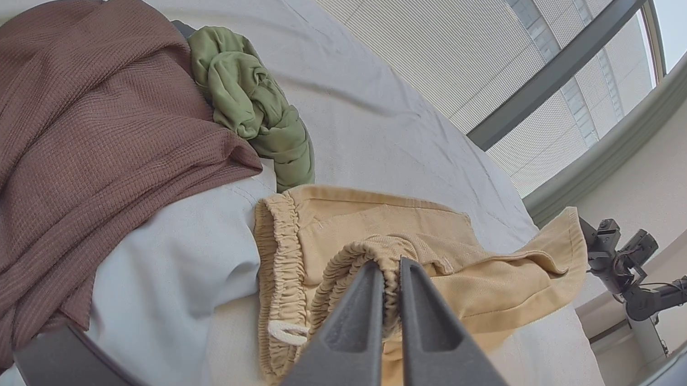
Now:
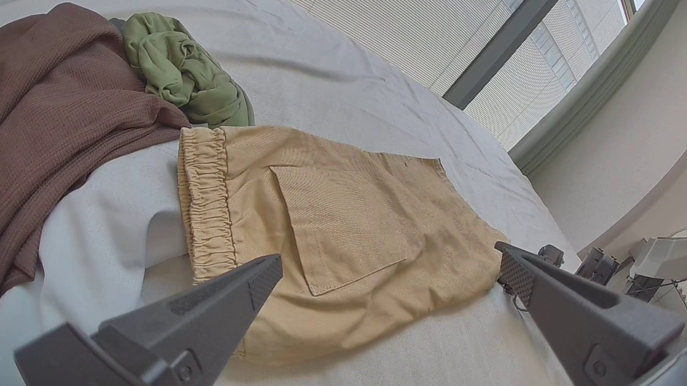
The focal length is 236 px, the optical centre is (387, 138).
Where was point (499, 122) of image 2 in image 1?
[518, 169]
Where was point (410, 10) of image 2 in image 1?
[450, 47]
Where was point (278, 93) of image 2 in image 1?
[330, 125]
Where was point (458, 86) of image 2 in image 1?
[483, 127]
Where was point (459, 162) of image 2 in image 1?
[481, 210]
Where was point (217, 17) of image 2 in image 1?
[273, 30]
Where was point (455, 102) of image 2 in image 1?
[479, 143]
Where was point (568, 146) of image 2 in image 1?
[581, 201]
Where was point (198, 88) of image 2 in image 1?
[267, 122]
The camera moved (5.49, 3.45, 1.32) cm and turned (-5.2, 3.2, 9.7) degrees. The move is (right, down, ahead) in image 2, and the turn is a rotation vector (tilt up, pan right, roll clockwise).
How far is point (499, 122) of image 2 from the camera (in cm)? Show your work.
Same point in image 1: (518, 169)
Lens distortion: too large to triangulate
Depth ≈ 159.7 cm
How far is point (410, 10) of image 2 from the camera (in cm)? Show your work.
Same point in image 1: (450, 47)
Lens distortion: too large to triangulate
Depth ≈ 113.4 cm
